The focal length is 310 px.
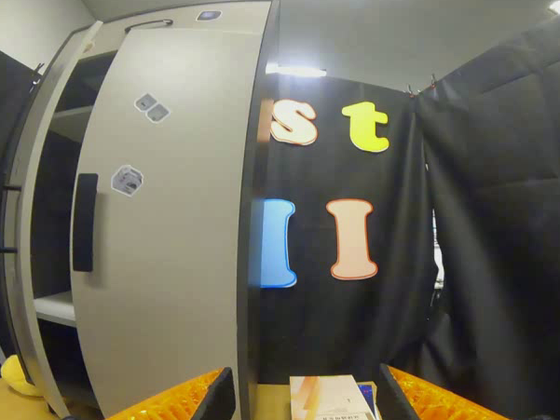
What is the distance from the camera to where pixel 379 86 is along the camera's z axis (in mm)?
1135

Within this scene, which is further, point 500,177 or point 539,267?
point 500,177

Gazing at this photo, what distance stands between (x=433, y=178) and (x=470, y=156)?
195mm

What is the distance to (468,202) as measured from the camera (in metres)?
0.76

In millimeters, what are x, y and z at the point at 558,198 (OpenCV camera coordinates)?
(613, -58, 441)

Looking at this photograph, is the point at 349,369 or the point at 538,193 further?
the point at 349,369

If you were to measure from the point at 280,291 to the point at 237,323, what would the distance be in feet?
1.49

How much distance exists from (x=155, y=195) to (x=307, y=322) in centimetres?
64.7

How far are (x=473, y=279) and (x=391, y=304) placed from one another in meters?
0.29

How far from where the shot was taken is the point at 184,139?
1.280ft

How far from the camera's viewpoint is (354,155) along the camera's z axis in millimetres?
992

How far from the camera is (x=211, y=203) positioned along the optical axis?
0.39m

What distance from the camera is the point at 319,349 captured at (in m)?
0.80

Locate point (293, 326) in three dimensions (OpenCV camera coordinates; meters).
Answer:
(0.034, 0.387, 0.809)

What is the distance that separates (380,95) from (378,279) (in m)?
0.84

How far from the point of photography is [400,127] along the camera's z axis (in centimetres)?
106.4

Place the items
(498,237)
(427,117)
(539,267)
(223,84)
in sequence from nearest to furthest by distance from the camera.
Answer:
(223,84) → (539,267) → (498,237) → (427,117)

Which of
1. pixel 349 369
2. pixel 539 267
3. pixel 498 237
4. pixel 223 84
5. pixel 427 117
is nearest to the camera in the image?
pixel 223 84

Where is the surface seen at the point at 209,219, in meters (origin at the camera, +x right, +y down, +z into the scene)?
(-0.095, 0.013, 0.390)

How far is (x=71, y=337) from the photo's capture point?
532 mm

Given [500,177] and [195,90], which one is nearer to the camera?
[195,90]

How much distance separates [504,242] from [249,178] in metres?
0.66

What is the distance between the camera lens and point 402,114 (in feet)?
3.57
